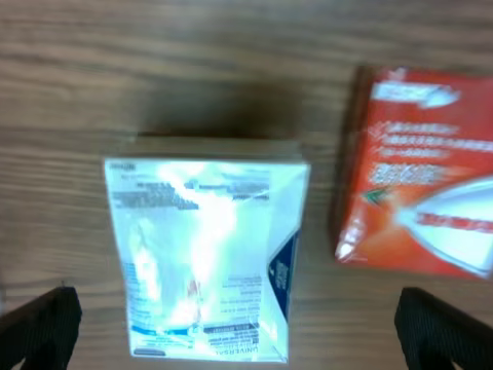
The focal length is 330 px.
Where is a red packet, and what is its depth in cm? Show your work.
Position in the image: (458, 132)
Edges: (428, 273), (469, 77)
Size in pixels = √((469 − 428)² + (273 − 77)²) = 200 px
Real size ≈ 8.3 cm
Depth = focal length × real size ÷ size in pixels = 330 × 8.3 ÷ 200 = 13.7 cm
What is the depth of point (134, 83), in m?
0.156
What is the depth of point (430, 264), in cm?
14.7
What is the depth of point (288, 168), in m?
0.123
